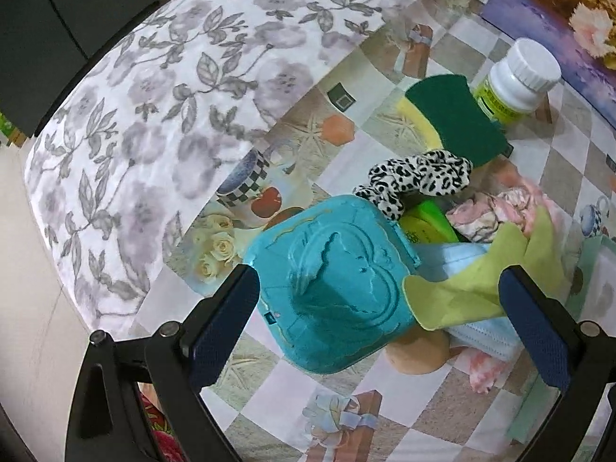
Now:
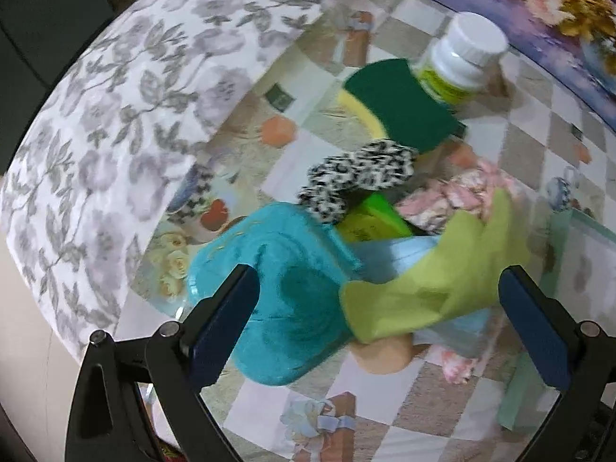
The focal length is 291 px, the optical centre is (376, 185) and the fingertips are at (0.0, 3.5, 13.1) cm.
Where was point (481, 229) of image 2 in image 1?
[524, 242]
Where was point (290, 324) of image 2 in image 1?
[350, 313]
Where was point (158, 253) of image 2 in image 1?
[202, 232]
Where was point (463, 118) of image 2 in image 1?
[510, 139]
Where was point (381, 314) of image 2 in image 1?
[438, 308]
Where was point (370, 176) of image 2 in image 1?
[431, 182]
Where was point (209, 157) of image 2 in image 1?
[267, 146]
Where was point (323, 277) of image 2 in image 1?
[386, 270]
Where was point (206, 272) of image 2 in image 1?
[269, 254]
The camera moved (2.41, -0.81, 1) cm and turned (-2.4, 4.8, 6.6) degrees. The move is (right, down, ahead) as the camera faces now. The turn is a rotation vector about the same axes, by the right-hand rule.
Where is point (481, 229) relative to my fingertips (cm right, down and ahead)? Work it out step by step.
Same point in image 1: (524, 242)
Lens distortion: too large to triangulate
Estimated depth ≈ 17.6 cm
Right of the camera ≈ 6.7 cm
Down from the camera ≈ 2.8 cm
From the fingertips = (right, down, depth) - fingertips = (6.7, 2.8, 17.6) - (0.0, 3.5, 13.1) = (6.7, -0.7, 4.5) cm
Between the fingers? no
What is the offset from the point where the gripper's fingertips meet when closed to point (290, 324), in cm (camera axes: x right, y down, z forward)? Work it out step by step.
Same point in image 1: (350, 313)
Lens distortion: too large to triangulate
Estimated depth ≈ 12.3 cm
Right of the camera ≈ -4.1 cm
Down from the camera ≈ 6.7 cm
From the fingertips = (right, down, depth) - fingertips = (-4.1, 6.7, 12.3) - (0.0, 3.5, 13.1) = (-4.1, 3.2, -0.8) cm
Between the fingers? no
